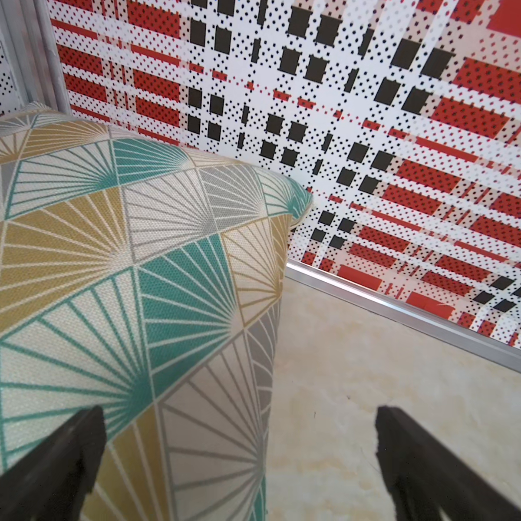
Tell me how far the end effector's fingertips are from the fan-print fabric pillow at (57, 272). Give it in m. 0.130 meters.
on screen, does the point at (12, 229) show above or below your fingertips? Above.
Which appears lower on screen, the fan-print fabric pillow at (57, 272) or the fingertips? The fingertips.
